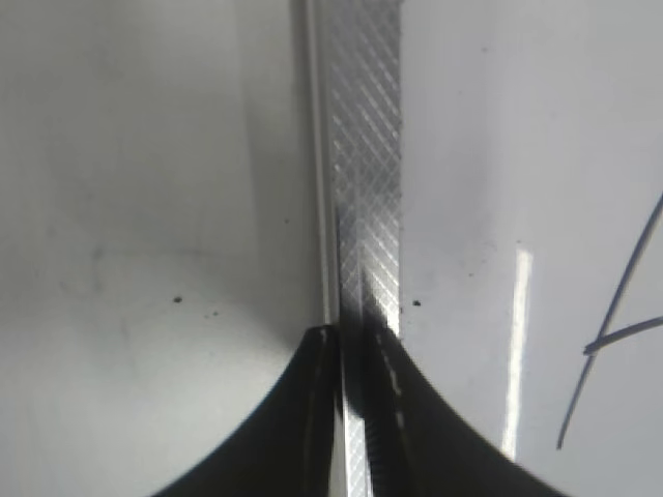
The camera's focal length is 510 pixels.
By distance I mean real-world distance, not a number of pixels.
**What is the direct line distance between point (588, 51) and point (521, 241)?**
4.5 cm

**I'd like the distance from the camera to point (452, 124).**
11.1 cm

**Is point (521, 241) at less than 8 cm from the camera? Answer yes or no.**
no

